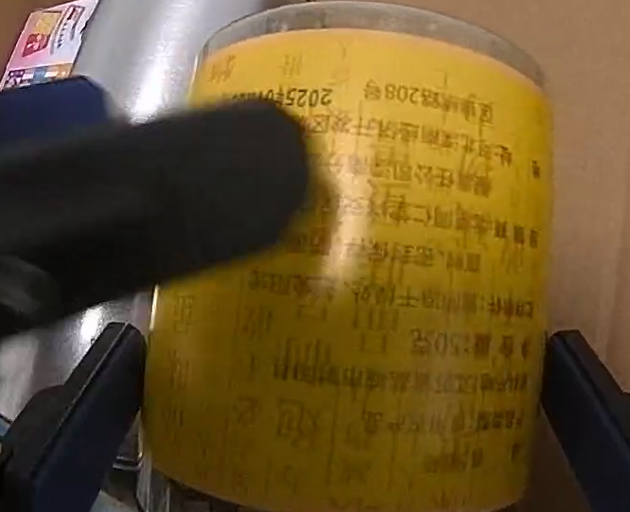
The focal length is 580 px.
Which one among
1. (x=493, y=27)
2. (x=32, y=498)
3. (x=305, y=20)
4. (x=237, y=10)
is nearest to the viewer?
(x=32, y=498)

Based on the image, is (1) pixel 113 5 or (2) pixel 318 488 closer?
(2) pixel 318 488

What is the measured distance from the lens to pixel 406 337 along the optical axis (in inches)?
2.98

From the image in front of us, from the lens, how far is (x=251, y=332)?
79mm

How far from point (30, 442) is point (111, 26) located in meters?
0.135

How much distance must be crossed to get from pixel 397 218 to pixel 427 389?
0.023 metres

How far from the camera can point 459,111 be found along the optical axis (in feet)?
0.269

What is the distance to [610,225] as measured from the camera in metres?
0.161

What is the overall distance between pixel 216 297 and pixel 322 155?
0.025 m

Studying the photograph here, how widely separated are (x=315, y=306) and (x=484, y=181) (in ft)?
0.101

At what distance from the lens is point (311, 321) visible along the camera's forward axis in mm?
76

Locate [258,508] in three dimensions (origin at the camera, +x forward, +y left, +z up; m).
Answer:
(0.075, 0.008, -0.035)

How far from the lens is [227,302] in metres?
0.082

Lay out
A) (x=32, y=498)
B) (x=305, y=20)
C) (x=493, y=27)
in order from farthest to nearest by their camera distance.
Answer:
(x=493, y=27) → (x=305, y=20) → (x=32, y=498)

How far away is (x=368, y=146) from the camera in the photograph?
3.14 inches

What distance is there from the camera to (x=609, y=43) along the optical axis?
0.175m

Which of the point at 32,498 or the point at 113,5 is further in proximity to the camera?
the point at 113,5

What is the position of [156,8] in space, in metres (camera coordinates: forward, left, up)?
(0.157, 0.048, 0.072)

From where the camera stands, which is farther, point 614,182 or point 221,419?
point 614,182

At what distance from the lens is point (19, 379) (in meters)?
0.148

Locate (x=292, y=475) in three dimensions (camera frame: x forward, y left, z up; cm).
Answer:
(7.5, 0.3, -3.0)

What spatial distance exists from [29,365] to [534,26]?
0.201 metres
